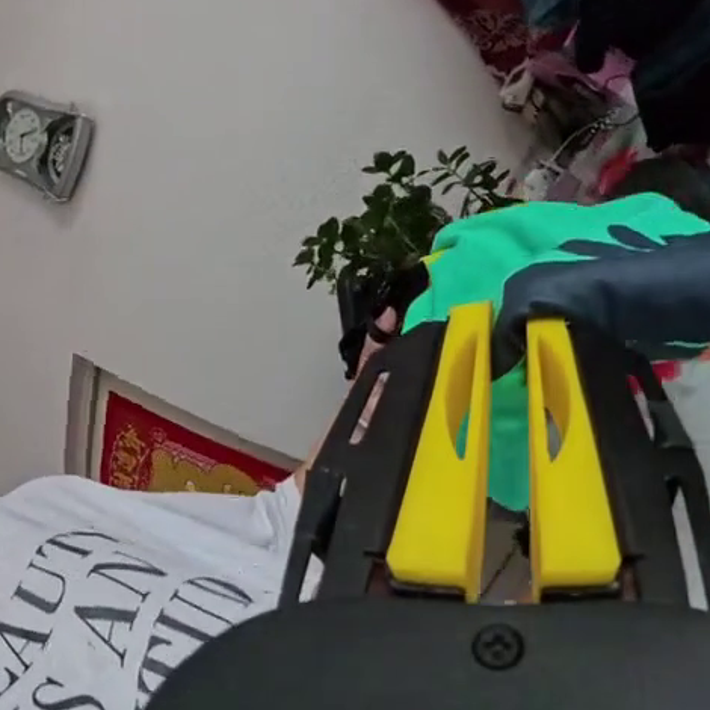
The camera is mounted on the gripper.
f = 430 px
How far does the camera sit from the spot at pixel (348, 33)?
roughly 102.0 centimetres
If I'm looking through this camera, how far away is the spot at pixel (623, 680)?
roughly 3.6 centimetres
What distance separates the spot at pixel (467, 43) from the spot at pixel (310, 150)?
roughly 56.9 centimetres
For this image, determine the depth of the spot at pixel (549, 114).
roughly 86.2 centimetres
